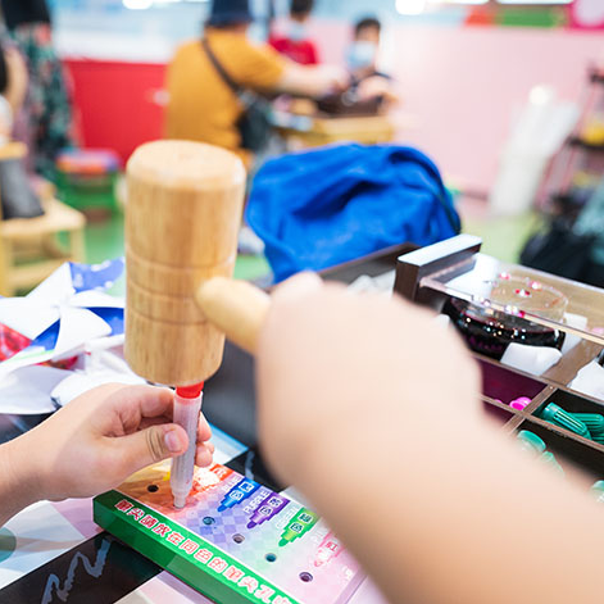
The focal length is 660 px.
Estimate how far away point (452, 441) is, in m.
0.304
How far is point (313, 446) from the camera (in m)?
0.318
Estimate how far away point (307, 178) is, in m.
0.927
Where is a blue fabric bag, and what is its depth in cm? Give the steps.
Position in the image: (346, 205)
Edges: (246, 218), (446, 192)
Size in pixels = √((446 - 246)² + (218 - 192)²) = 202 px
Actual size ≈ 27.4 cm
Distance = focal length · actual size / size in pixels = 660 · 27.4 / 202 = 89.5 cm
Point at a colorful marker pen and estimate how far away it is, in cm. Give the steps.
Position in the image: (190, 425)
Edges: (180, 507), (190, 386)
Size in pixels = √((190 - 180)² + (507 - 386)²) = 121 px
Actual size ≈ 9.1 cm
Distance = focal length · actual size / size in pixels = 660 · 9.1 / 121 = 49.6 cm
